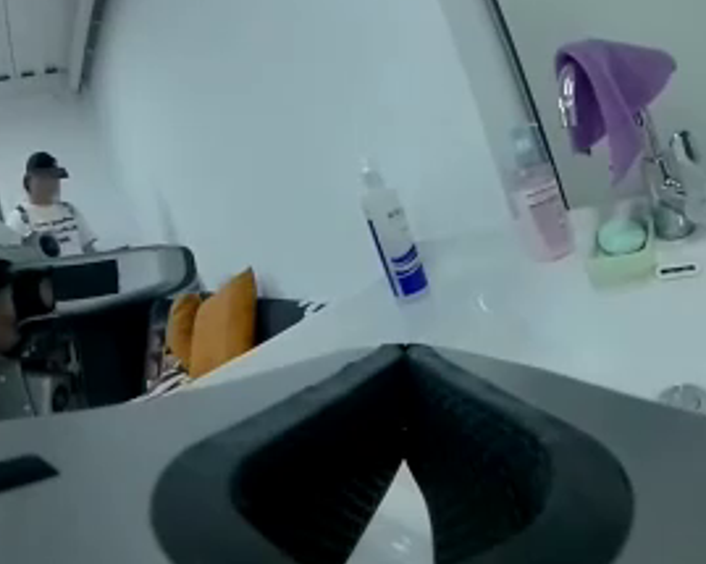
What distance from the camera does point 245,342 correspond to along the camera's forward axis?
1.43m

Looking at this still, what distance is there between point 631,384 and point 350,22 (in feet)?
2.51

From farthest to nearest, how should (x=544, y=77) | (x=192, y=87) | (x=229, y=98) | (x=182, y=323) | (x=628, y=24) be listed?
(x=182, y=323)
(x=192, y=87)
(x=229, y=98)
(x=544, y=77)
(x=628, y=24)

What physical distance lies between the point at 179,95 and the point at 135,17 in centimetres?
70.9

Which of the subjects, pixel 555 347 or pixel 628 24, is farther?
pixel 628 24

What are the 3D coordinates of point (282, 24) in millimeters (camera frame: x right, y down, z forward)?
(-196, -616, 835)

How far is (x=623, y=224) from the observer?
0.43m

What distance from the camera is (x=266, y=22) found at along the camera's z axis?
2.862 ft

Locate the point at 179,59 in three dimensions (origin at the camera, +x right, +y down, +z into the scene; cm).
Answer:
(-71.2, -82.3, 134.0)

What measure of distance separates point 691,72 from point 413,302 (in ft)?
1.94

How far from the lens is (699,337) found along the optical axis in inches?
10.47

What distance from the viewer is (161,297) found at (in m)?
0.22

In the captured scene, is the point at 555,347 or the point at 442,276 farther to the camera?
the point at 442,276

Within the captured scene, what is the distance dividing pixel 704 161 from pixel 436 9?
0.54 m

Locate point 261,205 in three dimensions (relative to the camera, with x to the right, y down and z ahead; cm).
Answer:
(-29.7, -23.3, 125.4)

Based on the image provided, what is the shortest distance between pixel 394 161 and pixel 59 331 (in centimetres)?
65.8

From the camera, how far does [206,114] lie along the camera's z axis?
1.31m

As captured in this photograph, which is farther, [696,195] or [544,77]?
[544,77]

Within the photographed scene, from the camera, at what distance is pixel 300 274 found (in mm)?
1235

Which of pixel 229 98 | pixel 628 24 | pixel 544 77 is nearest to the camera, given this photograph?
pixel 628 24

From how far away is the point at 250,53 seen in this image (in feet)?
3.21

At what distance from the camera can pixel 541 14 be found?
0.56 meters

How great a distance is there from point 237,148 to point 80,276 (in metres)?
1.12
